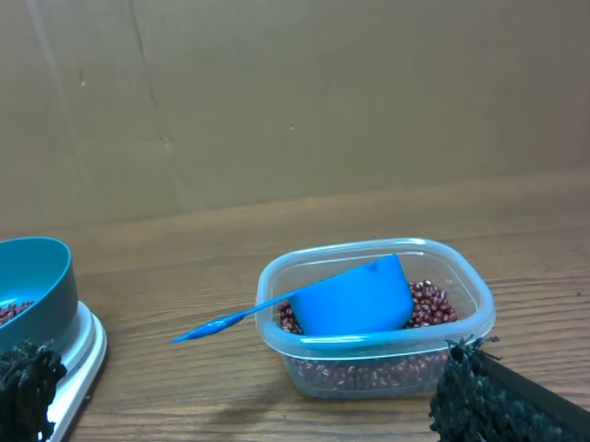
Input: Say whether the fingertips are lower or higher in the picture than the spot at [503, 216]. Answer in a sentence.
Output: In the picture, the fingertips appear lower than the spot at [503, 216].
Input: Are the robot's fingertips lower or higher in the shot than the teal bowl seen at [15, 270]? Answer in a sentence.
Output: The robot's fingertips are lower in the shot.
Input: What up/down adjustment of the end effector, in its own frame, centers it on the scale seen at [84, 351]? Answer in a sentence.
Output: The up/down offset of the scale seen at [84, 351] from the tool axis, in the gripper's own frame, is 170 millimeters down.
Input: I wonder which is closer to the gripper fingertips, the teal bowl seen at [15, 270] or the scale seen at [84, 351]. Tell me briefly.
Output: the scale
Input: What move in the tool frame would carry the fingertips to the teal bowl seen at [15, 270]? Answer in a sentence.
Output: Move the gripper 235 millimeters left, 139 millimeters down and 262 millimeters forward.
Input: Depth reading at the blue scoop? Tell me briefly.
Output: Depth: 261 millimeters.
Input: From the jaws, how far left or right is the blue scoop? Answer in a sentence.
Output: That's 69 millimeters right.
